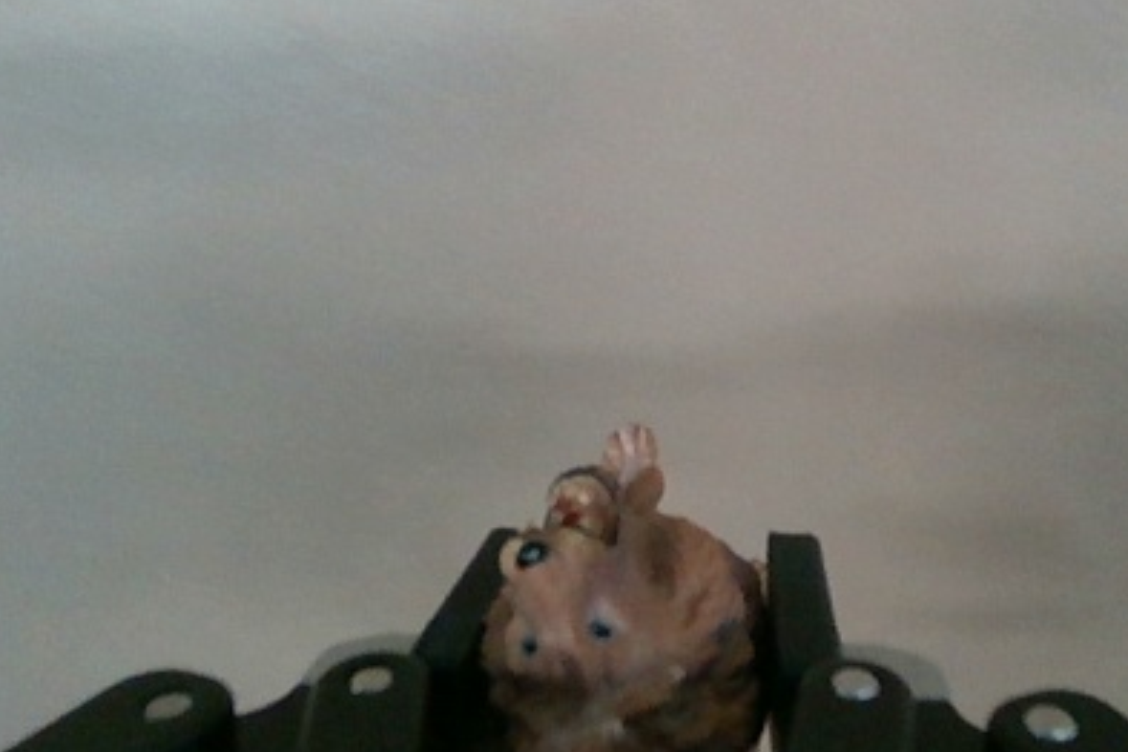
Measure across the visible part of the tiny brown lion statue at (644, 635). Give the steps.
Real span ~ 3.0 cm
Opposite edges: (486, 631), (756, 638)
Span in pixels = sqrt((756 - 486)**2 + (638 - 631)**2) = 270 px
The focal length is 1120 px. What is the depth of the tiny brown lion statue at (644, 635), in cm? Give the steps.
Distance = focal length * real span / span in pixels = 1120 * 3.0 / 270 = 12.4 cm
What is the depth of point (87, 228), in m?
0.292
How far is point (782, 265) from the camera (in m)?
0.275
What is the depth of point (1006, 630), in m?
0.289
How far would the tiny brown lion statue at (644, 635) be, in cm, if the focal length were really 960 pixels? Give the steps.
Distance = focal length * real span / span in pixels = 960 * 3.0 / 270 = 10.7 cm
